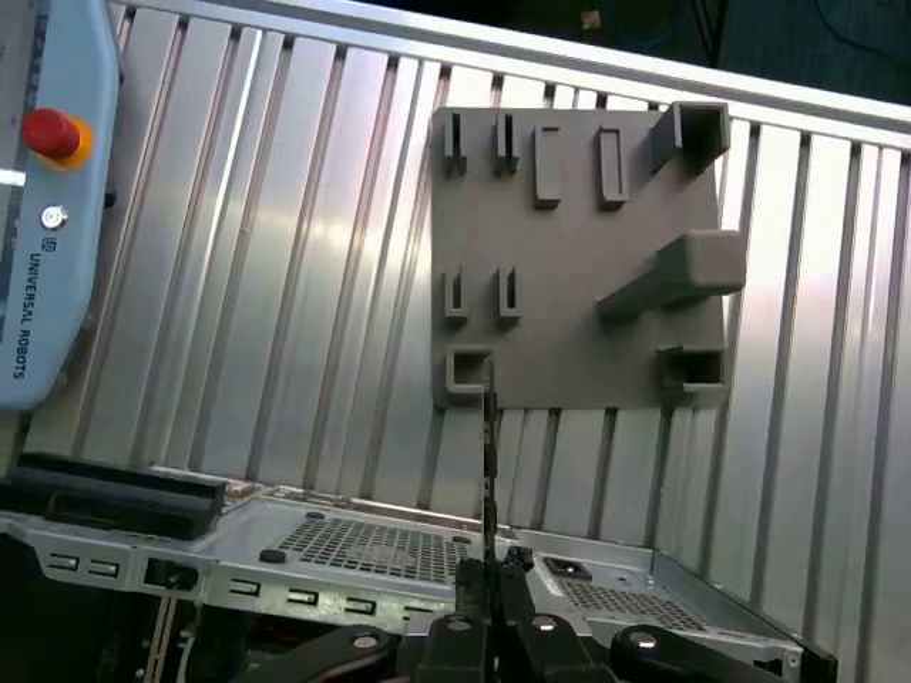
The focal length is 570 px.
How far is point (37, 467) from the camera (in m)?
0.229
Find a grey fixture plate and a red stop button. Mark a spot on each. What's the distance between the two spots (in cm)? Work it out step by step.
Grey fixture plate: pixel (543, 228), depth: about 39.9 cm
Red stop button: pixel (49, 131), depth: about 33.4 cm
Difference across the image: about 30.9 cm
Depth difference = 39.9 - 33.4 = 6.5 cm
Straight-line distance = sqrt(difference across the image^2 + depth difference^2) = sqrt(30.9^2 + 6.5^2) = 31.6 cm
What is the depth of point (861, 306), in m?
0.410
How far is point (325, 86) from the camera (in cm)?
40.9
